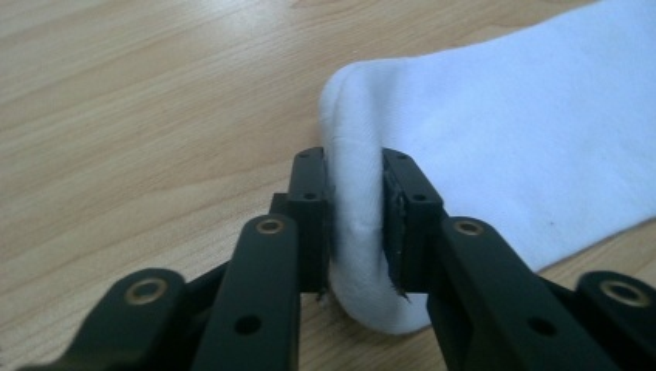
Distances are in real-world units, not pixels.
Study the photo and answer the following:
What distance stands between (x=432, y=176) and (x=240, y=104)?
0.077 m

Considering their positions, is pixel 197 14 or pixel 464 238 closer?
pixel 464 238

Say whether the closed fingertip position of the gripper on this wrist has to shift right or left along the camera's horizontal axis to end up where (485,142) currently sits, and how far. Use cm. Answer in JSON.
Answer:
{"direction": "right", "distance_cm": 4.1}

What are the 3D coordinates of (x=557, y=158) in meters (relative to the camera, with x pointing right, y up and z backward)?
(0.081, 0.010, -0.118)

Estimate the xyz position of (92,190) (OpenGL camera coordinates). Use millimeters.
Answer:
(-82, -2, -116)

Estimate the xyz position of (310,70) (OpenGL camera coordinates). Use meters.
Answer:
(-0.007, 0.047, -0.137)

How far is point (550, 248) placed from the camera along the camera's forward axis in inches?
3.99

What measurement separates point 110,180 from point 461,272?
11.7cm

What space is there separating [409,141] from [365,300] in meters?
0.053

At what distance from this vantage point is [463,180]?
0.104m

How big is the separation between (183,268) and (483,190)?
9.7cm

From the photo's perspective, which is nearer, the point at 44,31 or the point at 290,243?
the point at 290,243

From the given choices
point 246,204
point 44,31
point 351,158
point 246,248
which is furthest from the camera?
point 44,31

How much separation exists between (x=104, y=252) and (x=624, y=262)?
16.8 centimetres

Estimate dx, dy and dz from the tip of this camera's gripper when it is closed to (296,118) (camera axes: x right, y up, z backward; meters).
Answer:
(-0.022, 0.028, -0.016)

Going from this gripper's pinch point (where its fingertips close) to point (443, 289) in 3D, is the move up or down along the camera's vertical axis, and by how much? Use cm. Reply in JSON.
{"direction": "down", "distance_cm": 2.1}

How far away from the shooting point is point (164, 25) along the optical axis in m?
0.146

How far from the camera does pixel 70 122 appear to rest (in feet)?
0.416

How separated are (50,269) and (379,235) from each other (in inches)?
4.09

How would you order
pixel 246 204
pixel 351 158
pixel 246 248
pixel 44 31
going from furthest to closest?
1. pixel 44 31
2. pixel 246 204
3. pixel 351 158
4. pixel 246 248

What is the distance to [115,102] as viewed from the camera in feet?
0.427

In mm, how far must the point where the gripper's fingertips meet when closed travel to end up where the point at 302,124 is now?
35

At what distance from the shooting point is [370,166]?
91 millimetres

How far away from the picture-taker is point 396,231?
81 mm

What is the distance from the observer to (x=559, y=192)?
0.112 m

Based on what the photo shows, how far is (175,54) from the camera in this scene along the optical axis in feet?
0.458

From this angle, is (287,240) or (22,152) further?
(22,152)
